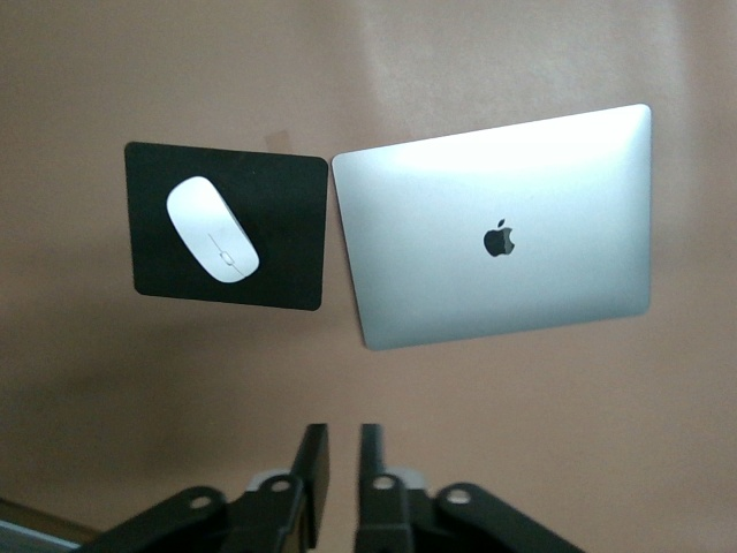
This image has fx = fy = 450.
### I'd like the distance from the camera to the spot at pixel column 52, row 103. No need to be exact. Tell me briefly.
43 cm.

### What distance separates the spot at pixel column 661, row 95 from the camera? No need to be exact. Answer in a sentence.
I'd say 41 cm.

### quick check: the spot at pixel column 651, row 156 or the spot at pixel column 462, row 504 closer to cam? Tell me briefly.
the spot at pixel column 462, row 504

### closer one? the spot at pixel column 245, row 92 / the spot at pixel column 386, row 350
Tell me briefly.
Looks like the spot at pixel column 245, row 92.

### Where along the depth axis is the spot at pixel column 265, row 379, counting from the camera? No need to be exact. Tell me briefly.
Close to 51 cm.

